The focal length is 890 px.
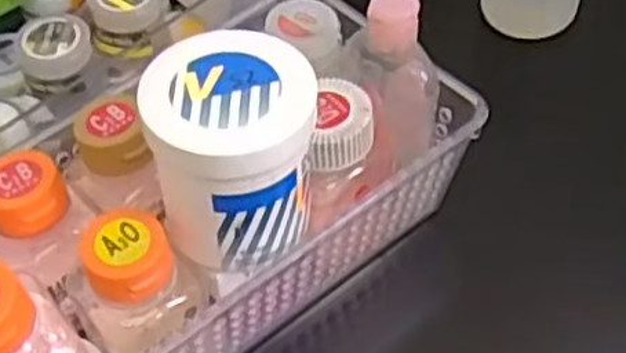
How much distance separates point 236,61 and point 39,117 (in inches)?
4.68

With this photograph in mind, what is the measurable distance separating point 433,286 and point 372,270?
0.17 meters

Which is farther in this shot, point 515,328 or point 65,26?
point 515,328

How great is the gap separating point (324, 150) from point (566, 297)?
260 millimetres

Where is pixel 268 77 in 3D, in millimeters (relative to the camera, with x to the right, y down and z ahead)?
(-14, -31, 284)

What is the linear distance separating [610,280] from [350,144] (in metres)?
0.26

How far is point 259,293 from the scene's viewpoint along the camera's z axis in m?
0.32

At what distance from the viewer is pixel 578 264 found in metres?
0.53

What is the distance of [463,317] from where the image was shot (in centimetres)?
53.6

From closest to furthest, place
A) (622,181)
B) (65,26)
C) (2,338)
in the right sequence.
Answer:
(2,338), (65,26), (622,181)

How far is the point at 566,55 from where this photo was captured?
53.8 centimetres

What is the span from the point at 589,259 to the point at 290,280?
26.1 cm

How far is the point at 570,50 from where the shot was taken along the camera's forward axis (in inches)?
21.17

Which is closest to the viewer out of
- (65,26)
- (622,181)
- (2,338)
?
(2,338)

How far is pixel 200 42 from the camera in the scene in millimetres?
295

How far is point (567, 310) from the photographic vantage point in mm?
526

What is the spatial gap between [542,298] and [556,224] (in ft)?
0.15

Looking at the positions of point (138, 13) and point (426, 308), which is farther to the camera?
point (426, 308)

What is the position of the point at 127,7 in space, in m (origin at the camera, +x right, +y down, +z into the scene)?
(-0.082, -0.075, 0.396)

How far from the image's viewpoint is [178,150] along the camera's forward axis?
268 millimetres

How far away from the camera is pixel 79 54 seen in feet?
1.26

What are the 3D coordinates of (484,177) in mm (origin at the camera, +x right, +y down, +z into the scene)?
(102, 1, 544)
